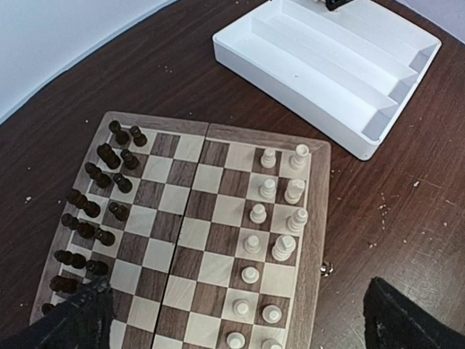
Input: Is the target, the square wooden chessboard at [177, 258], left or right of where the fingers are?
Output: left
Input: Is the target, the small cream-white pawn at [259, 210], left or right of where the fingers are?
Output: right
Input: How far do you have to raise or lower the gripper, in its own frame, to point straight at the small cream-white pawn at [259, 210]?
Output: down: 3.2 in
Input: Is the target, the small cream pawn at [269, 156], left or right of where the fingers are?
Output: right
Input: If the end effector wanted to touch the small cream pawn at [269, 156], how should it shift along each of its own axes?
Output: right: 1.2 in; down: 2.0 in; forward: 8.2 in
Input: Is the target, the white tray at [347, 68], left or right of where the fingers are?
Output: right
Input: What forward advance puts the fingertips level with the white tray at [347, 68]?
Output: approx. 14.5 in
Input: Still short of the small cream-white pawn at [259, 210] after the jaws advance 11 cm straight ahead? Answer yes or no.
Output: yes
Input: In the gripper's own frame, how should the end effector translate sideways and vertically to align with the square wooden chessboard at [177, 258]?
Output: left: 2.4 in; down: 5.1 in
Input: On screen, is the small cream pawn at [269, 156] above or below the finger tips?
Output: above
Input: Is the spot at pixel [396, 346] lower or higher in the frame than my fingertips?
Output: lower
